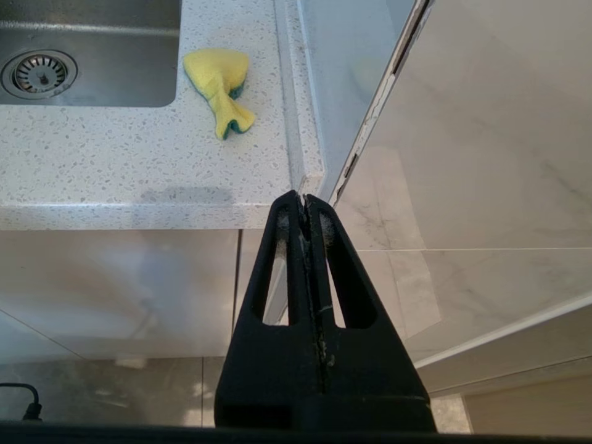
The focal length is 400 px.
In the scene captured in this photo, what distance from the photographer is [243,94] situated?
13.64 inches

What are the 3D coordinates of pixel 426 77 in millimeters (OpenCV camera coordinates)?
(56, -62, 174)

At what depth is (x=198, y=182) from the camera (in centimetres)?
29.4

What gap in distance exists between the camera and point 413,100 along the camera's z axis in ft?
0.608

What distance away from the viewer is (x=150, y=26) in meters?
0.680

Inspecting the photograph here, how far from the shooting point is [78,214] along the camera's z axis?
0.274 metres

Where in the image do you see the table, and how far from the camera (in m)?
[53,166], 0.283 m

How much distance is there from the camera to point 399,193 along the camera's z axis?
254 mm

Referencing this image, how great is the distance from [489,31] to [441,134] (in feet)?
0.191

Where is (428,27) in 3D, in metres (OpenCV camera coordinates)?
(0.050, -0.074, 0.154)

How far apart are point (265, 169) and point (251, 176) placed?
13 millimetres

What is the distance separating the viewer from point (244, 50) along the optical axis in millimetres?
378

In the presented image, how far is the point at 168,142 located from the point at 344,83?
5.97 inches

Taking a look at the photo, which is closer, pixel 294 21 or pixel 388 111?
pixel 388 111

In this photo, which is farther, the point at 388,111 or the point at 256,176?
the point at 256,176

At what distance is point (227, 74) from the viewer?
33.5 cm

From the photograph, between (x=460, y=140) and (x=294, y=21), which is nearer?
(x=460, y=140)

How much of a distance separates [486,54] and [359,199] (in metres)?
0.111
